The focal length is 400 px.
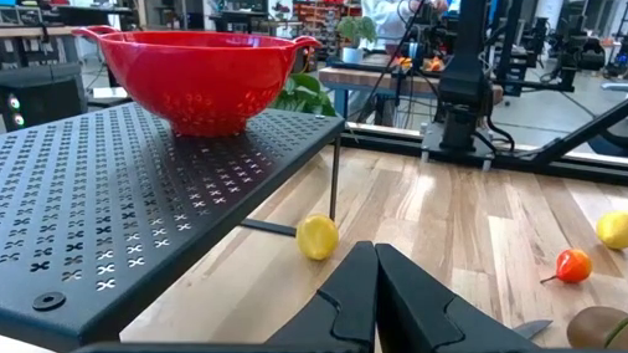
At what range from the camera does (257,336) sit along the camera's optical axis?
306mm

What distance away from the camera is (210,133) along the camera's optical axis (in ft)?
1.083

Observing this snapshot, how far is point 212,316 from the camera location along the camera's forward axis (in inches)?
12.79

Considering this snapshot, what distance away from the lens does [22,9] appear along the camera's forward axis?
2.914 m

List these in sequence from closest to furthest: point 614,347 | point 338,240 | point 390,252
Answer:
point 390,252
point 614,347
point 338,240

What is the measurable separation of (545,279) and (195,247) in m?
0.368

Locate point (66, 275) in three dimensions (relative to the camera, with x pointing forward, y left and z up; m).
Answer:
(0.158, 0.096, -0.038)

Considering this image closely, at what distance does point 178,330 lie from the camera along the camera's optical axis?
1.016ft

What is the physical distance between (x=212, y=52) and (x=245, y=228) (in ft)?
0.818

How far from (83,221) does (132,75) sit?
0.405ft

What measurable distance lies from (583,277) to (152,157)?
16.39 inches

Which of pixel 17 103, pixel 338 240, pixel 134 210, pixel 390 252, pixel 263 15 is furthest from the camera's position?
pixel 263 15

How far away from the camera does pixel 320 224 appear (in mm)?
405

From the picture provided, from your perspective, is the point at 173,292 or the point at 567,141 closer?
the point at 173,292

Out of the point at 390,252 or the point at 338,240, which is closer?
the point at 390,252

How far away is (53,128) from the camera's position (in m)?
0.332

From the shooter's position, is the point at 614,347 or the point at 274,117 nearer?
the point at 614,347

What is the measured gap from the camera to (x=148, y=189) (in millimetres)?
235

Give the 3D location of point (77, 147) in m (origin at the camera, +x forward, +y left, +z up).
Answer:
(0.295, 0.167, 0.020)

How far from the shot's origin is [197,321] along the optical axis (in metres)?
0.318

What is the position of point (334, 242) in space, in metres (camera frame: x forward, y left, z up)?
(0.410, -0.021, -0.068)

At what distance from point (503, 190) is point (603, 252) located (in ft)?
0.578

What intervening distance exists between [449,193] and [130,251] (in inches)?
19.53
